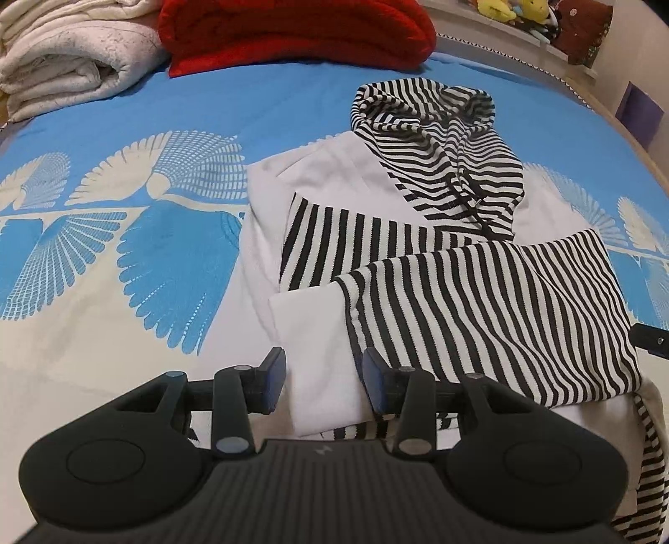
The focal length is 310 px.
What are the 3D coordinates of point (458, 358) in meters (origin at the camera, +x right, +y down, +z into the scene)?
(0.099, 0.059, 0.218)

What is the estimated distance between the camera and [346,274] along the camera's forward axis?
9.33 inches

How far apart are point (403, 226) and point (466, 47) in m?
0.957

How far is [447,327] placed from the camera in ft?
0.759

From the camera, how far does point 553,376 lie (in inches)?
8.41

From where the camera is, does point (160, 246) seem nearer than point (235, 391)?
No

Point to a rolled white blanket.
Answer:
(70, 50)

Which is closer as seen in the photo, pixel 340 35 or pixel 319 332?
pixel 319 332

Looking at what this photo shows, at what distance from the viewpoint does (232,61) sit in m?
0.496

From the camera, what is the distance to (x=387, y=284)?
0.796ft

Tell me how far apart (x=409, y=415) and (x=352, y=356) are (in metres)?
0.141

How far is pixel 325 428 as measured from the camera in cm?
18.7

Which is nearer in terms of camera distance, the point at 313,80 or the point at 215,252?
the point at 215,252

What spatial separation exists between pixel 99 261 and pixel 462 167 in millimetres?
435

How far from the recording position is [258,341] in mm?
222

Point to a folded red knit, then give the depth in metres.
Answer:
(301, 29), 0.454 metres

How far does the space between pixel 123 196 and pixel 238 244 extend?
179mm

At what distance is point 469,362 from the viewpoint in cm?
21.6

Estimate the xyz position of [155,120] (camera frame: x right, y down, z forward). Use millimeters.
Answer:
(-281, -261, 395)

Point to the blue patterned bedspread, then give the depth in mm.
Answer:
[125,250], 265 mm

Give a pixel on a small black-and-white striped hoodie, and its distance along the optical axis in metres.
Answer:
(480, 301), 0.248 metres
